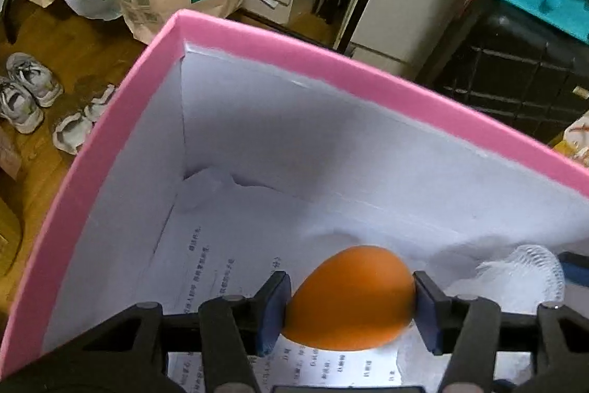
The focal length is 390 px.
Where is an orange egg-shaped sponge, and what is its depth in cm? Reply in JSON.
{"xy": [355, 301], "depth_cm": 12.4}
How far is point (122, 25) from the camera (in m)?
0.957
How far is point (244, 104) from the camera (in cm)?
12.1
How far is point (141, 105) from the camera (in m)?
0.088
